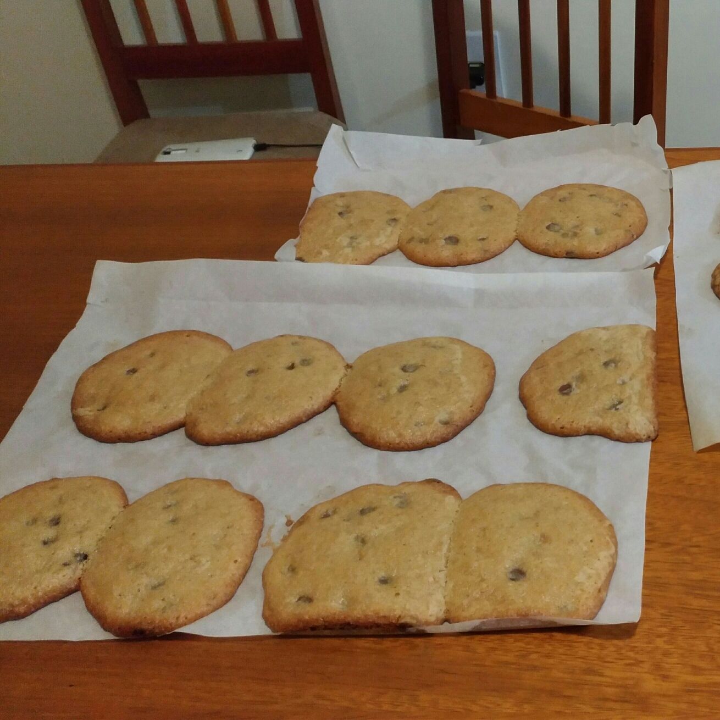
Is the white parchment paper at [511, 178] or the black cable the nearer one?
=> The white parchment paper.
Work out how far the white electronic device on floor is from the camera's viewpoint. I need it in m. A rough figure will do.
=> 1.5 metres.
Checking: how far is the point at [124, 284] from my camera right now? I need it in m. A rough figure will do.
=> 1.2 metres.
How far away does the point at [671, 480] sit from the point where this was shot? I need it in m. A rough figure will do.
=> 0.9 metres.
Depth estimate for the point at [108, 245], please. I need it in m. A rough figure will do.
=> 1.2 metres.
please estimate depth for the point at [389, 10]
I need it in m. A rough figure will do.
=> 1.6 metres.
